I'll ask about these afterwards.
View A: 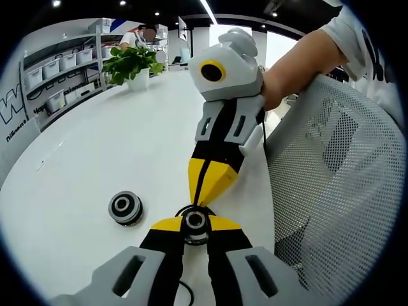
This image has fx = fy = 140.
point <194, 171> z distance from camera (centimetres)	14
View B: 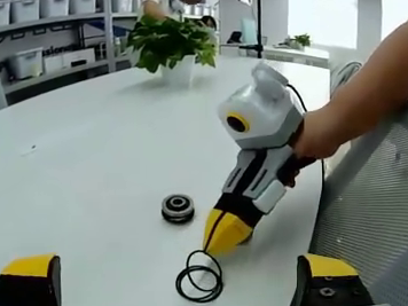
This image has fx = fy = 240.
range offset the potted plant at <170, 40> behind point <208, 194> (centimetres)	48
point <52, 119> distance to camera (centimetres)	64
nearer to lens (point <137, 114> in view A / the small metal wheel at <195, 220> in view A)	small metal wheel at <195, 220> in view A
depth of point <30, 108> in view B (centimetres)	77
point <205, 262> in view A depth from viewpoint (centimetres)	10
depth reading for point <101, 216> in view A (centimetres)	13
